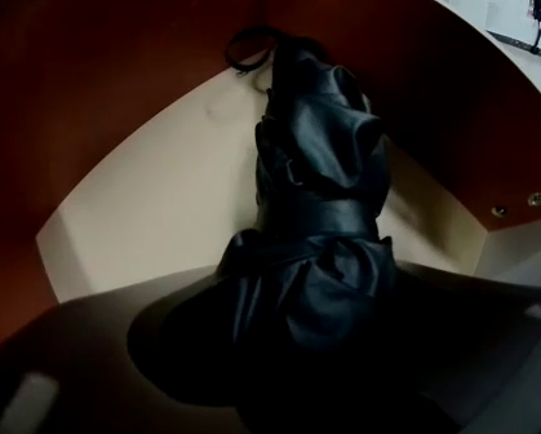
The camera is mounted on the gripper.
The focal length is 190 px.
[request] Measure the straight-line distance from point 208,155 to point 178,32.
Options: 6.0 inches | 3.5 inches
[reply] 3.5 inches
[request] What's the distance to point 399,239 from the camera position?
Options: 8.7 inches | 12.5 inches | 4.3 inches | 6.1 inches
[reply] 4.3 inches
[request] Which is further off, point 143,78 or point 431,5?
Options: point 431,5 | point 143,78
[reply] point 143,78
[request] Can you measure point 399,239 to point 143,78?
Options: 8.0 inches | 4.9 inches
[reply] 8.0 inches
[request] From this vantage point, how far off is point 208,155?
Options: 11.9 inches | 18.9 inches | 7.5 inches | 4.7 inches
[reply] 4.7 inches
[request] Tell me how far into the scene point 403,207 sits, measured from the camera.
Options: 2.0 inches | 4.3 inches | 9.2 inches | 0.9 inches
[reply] 4.3 inches
